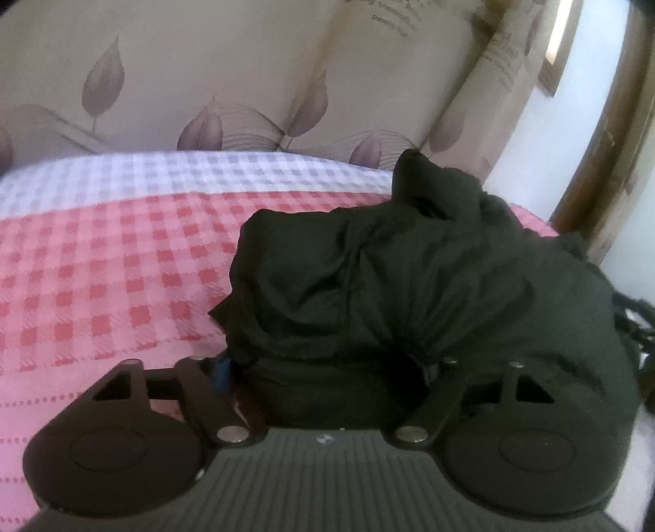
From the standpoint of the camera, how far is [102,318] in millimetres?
135

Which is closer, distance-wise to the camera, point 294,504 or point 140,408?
point 294,504

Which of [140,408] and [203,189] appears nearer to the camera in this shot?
[140,408]

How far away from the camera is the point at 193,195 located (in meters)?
0.25

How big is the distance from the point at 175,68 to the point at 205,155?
115 mm

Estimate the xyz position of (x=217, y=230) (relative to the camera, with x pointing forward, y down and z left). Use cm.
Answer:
(22.7, -3.0, 8.2)

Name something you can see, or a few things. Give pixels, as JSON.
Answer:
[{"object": "large black garment", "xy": [409, 278]}]

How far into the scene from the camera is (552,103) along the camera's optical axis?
0.52 metres

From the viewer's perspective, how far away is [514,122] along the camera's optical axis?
49.5cm

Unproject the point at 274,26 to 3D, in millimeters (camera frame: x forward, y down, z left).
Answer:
(261, -276, 55)

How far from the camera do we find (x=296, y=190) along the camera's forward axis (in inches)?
12.73

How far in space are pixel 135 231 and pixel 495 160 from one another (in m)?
0.68

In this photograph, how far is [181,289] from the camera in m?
0.17

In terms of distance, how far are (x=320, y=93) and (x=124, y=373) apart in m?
0.36

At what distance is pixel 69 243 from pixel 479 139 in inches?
23.80

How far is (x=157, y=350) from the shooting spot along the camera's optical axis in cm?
13.5

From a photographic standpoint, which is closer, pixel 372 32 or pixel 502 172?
pixel 372 32

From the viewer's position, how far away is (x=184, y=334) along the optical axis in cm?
14.9
